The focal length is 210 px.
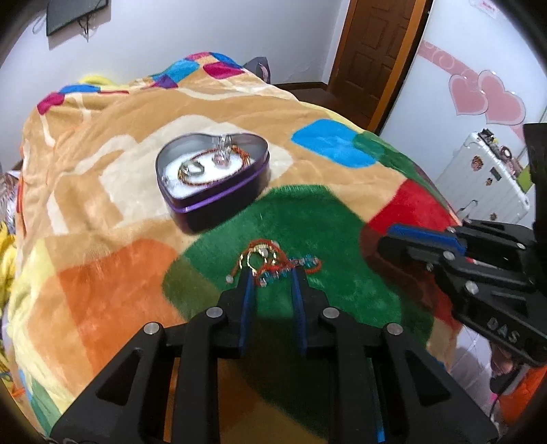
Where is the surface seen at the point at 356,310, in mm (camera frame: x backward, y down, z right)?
(-122, 60, 55)

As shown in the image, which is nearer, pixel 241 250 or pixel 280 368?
pixel 280 368

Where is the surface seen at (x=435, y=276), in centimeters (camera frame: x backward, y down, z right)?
(-8.6, 3.0, 8.7)

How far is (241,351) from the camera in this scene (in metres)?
0.068

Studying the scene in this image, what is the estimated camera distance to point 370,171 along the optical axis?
0.667ft

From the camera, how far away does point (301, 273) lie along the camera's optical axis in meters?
0.113

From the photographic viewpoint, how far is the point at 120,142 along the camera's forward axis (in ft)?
0.642

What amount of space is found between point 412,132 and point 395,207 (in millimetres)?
1056

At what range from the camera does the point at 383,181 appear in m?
0.192

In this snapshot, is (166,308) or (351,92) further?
(351,92)

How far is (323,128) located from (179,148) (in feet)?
0.596

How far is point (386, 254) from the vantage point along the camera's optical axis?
0.394 feet

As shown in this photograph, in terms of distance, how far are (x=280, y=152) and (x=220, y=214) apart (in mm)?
105

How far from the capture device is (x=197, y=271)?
0.132 m

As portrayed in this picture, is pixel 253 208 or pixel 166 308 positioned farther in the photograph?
pixel 253 208

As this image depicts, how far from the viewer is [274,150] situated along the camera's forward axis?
21.7 cm

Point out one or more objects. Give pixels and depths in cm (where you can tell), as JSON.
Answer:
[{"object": "wooden door", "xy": [379, 51]}, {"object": "purple heart-shaped tin", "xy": [219, 202], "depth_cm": 14.2}, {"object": "white suitcase", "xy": [485, 181]}]

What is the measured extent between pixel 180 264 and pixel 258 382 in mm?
91
